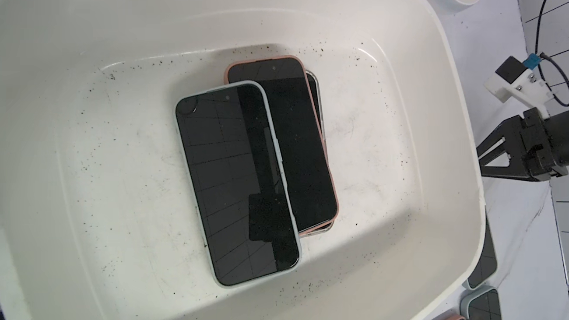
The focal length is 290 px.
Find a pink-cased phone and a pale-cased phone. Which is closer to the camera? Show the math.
Pink-cased phone: at (298, 139), depth: about 26.7 cm
Pale-cased phone: at (237, 182), depth: about 24.1 cm
Comparison: 24.1 < 26.7
Closer: pale-cased phone
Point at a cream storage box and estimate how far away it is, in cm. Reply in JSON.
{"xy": [62, 131], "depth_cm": 20.2}
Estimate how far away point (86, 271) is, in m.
0.202
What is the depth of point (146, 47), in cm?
22.9
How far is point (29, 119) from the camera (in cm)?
17.1
